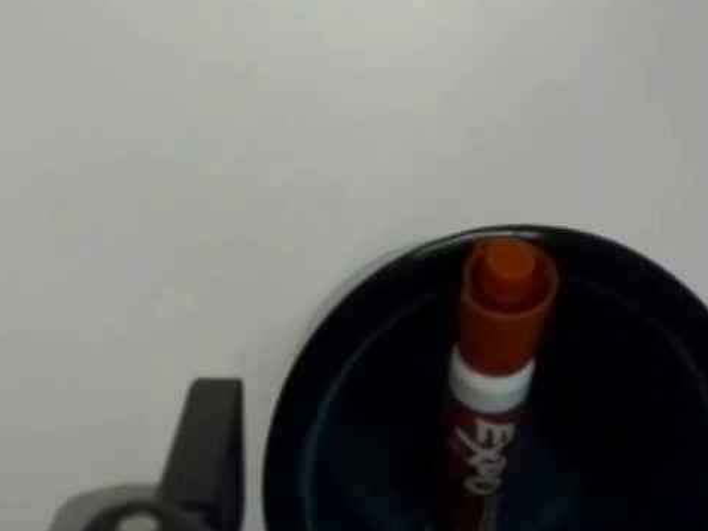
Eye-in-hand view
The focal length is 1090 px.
the dark green mug at (631, 443) → the spot at pixel (179, 32) length - 0.162 m.
the spot at pixel (514, 9) depth (from camera) - 0.304 m.
the dark green mug at (631, 443) depth value - 0.271 m.
extra camera distance the spot at pixel (272, 149) compared to the red marker at (483, 407) - 0.078 m.
the red marker at (483, 407) ↔ the spot at pixel (514, 111) distance - 0.109 m.
straight-line distance the spot at pixel (272, 149) to the spot at pixel (66, 240) - 0.063 m.
